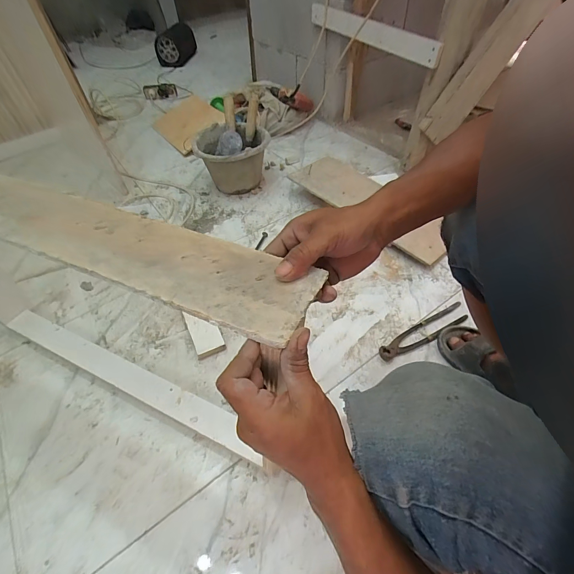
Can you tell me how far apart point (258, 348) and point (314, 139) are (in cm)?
121.9

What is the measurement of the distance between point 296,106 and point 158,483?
4.067 feet

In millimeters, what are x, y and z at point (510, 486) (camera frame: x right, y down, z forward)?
(140, 125, 201)

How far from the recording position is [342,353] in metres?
0.68

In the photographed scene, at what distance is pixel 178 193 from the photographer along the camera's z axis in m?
1.06

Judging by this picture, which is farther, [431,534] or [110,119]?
[110,119]

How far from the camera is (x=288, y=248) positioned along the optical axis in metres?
0.32

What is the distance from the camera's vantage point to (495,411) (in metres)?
0.22

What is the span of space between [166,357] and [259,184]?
2.068ft

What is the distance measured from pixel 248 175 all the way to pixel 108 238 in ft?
2.37

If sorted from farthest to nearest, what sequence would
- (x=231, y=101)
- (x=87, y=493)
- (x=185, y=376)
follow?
(x=231, y=101) → (x=185, y=376) → (x=87, y=493)

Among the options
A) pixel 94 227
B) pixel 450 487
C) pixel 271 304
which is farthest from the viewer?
pixel 94 227

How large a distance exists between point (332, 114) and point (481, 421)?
4.407ft

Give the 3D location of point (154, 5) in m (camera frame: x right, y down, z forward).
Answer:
(-0.808, -1.714, 1.966)

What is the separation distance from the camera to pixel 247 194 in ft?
3.42

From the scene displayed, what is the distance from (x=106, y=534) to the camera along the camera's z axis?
49.9cm

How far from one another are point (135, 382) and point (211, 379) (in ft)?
0.47

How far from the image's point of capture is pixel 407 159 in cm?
106.2

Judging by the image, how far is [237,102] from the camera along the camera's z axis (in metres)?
1.38

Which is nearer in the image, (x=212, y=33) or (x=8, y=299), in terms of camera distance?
(x=8, y=299)

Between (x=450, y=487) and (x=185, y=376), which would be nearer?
(x=450, y=487)

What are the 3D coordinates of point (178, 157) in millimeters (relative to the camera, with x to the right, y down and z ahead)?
(-401, -479, 1195)

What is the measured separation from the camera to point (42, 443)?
23.06 inches
